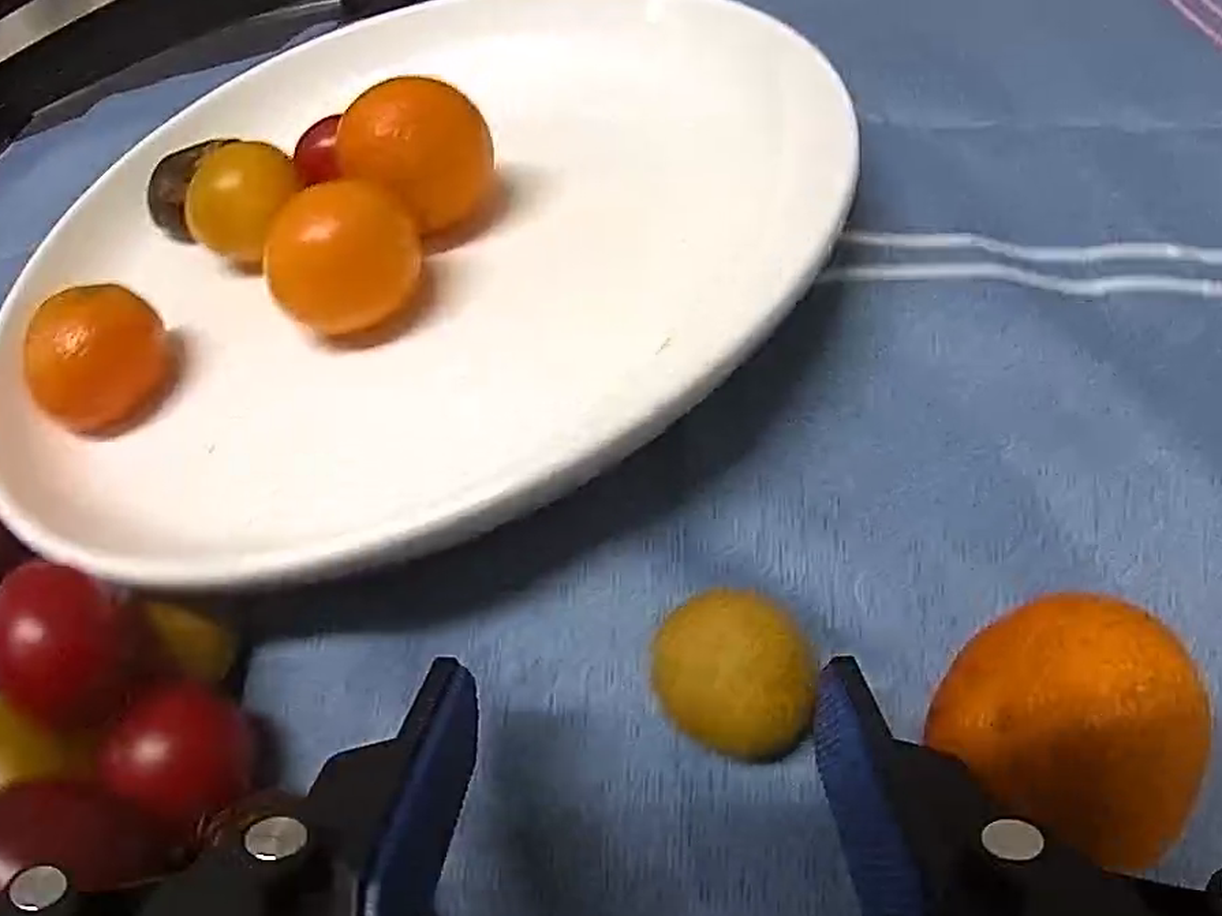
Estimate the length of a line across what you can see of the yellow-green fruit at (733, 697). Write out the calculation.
Physical size ≈ 2.6 cm
Opposite edges: (733, 590), (733, 756)
Size in pixels = 756 - 590 = 166 px
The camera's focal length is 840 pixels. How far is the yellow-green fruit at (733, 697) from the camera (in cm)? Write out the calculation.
Distance from the camera = focal length * physical size / size in pixels = 840 * 2.6 / 166 = 13.2 cm
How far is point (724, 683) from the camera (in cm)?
12.0
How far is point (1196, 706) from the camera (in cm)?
8.8
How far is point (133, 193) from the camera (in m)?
0.250
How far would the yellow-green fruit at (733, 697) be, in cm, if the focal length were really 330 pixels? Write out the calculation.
Distance from the camera = focal length * physical size / size in pixels = 330 * 2.6 / 166 = 5.2 cm
